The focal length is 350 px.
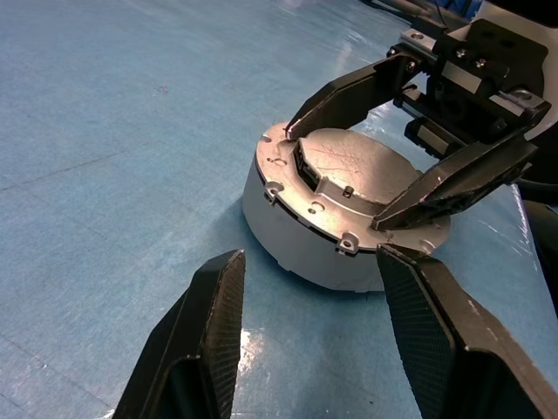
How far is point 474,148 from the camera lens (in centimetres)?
13.4

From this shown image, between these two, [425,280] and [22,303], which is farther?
[22,303]

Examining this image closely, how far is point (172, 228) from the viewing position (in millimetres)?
152

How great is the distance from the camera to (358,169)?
0.483 ft

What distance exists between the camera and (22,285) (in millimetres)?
114

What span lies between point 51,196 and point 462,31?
0.195 m

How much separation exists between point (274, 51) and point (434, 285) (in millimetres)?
357

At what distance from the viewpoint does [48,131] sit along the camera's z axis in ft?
0.564

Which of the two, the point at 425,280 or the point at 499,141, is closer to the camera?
the point at 425,280

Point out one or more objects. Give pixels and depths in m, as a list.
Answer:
- motor housing (289, 236): 0.135 m

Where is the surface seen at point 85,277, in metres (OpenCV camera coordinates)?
(-0.070, 0.023, 0.123)

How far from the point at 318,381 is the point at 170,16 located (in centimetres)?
36.4

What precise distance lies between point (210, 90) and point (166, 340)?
0.228 meters

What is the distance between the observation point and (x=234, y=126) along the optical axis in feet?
0.766

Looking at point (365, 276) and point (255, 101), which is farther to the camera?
point (255, 101)

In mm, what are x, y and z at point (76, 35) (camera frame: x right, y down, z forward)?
(-154, -134, 257)

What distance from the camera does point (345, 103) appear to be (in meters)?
0.163

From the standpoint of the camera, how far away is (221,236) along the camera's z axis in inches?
6.20
